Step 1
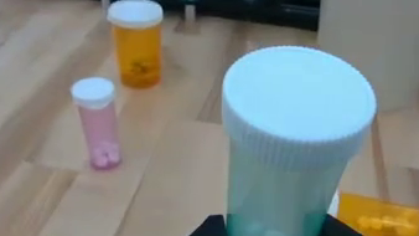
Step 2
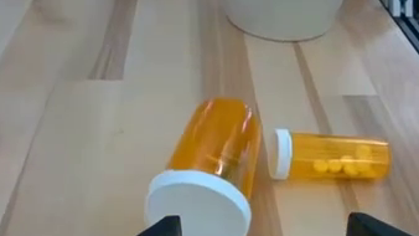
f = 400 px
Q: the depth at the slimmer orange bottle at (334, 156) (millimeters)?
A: 208 millimetres
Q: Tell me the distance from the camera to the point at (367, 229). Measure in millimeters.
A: 90 millimetres
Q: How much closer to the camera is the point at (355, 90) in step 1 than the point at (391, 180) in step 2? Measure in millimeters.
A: 148 millimetres
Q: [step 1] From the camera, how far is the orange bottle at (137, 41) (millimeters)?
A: 352 millimetres
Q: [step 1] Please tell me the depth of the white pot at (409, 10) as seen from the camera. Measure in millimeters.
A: 301 millimetres
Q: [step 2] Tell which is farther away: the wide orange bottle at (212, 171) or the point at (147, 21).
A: The point at (147, 21)
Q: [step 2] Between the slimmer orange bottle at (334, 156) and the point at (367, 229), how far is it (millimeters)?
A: 122 millimetres
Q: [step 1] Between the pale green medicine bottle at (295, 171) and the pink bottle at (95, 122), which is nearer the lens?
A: The pale green medicine bottle
